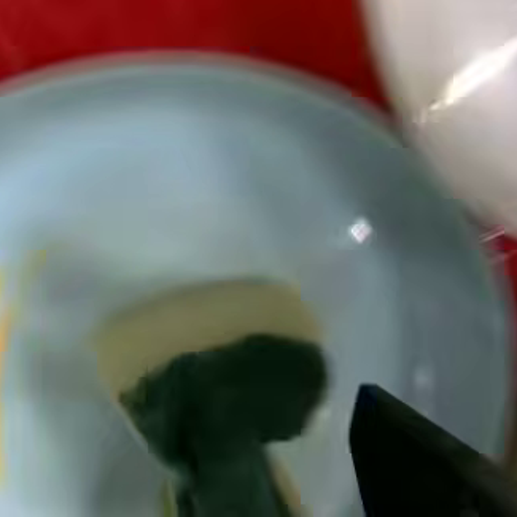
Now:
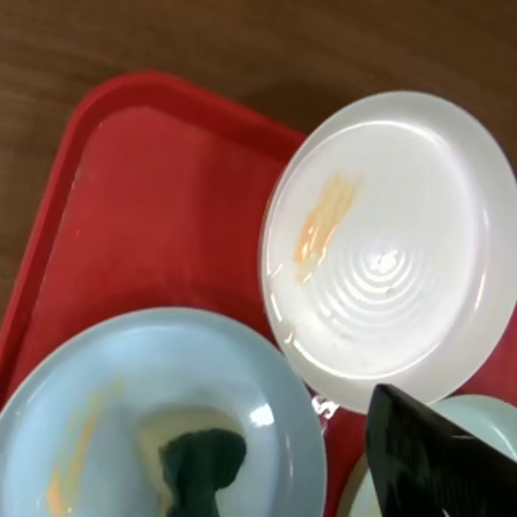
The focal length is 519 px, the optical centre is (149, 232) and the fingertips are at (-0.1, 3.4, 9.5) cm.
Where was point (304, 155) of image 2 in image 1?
out of view
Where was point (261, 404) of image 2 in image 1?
[367, 261]
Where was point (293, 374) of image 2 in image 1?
[438, 194]
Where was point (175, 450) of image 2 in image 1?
[155, 401]
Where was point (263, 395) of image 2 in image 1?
[373, 242]
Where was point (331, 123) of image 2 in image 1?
out of view
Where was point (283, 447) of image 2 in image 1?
[414, 335]
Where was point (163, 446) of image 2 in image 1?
[129, 390]
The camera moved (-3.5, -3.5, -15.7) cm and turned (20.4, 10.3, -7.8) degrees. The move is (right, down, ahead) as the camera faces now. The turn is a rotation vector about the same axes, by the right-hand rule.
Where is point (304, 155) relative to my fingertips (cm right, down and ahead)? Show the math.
Same point in image 1: out of view, so can't triangulate
Depth by eye ≈ 27.5 cm
Right of the camera = (x - centre x) · depth / focal length = (304 - 149) · 27.5 / 519 = 8.2 cm
Down from the camera = (y - centre y) · depth / focal length = (155 - 232) · 27.5 / 519 = -4.1 cm
Offset = (right, down, depth) - fingertips = (8.2, -4.1, 27.5) - (-0.1, 3.4, 9.5) = (8.3, -7.5, 18.0) cm
If I closed now, would that point be between the fingertips? no
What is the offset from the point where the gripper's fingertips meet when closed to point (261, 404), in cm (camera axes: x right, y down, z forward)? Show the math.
Same point in image 1: (367, 261)
Lens distortion: small
Without the rotation = (367, 261) rotated by (-20.4, -10.3, 7.8) degrees = (260, 476)
Shift in y = 476 - 404 = 72 px
Pixels from centre = 476 - 232 = 244 px
Depth = (focal length · move down - pixels from centre · move ahead) / shift = (519 · (-3.5) - 244 · (-15.7)) / 72 = (-1816.5 - (-3830.8)) / 72 = 2014.3 / 72 = 28.0 cm
Right of the camera = (x - centre x) · depth / focal length = (261 - 149) · 28.0 / 519 = 6.0 cm
Down from the camera = (y - centre y) · depth / focal length = (404 - 232) · 28.0 / 519 = 9.3 cm
Offset = (right, down, depth) - fingertips = (6.0, 9.3, 28.0) - (-0.1, 3.4, 9.5) = (6.1, 5.9, 18.5) cm
If I closed now, would that point be between the fingertips? no
